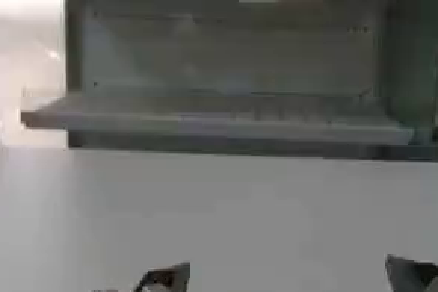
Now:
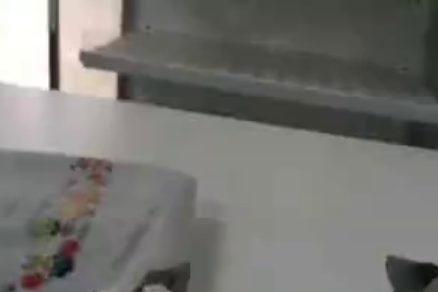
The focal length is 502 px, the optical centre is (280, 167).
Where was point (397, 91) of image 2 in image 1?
[355, 117]
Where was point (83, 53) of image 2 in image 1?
[25, 114]
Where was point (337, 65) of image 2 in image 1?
[292, 100]
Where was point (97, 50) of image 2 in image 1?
[41, 110]
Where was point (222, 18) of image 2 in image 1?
[171, 67]
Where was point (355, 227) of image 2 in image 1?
[311, 246]
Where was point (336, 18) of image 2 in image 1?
[285, 54]
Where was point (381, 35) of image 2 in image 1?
[332, 65]
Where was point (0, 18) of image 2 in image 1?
out of view
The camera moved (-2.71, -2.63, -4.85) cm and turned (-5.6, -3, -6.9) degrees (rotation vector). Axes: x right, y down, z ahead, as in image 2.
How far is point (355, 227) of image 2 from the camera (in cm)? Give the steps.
Same point in image 1: (311, 246)
Lens distortion: small
Corrected for the turn = (311, 246) rotated by (5.6, 3, 6.9) degrees = (330, 201)
Parallax in y = 201 - 227 = -26 px
Pixels from centre = 201 - 167 = 34 px
Depth = (focal length · move down - pixels from centre · move ahead) / parallax = (502 · (-2.63) - 34 · (-4.85)) / (-26) = (-1320.26 - (-164.9)) / (-26) = -1155.36 / (-26) = 44.4 cm
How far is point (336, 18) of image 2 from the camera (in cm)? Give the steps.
Same point in image 1: (285, 54)
Lens distortion: small
Corrected for the turn = (285, 54) rotated by (5.6, 3, 6.9) degrees = (329, 4)
Parallax in y = 4 - 18 = -14 px
Pixels from centre = 4 - 167 = -163 px
Depth = (focal length · move down - pixels from centre · move ahead) / parallax = (502 · (-2.63) - (-163) · (-4.85)) / (-14) = (-1320.26 - 790.55) / (-14) = -2110.81 / (-14) = 150.8 cm
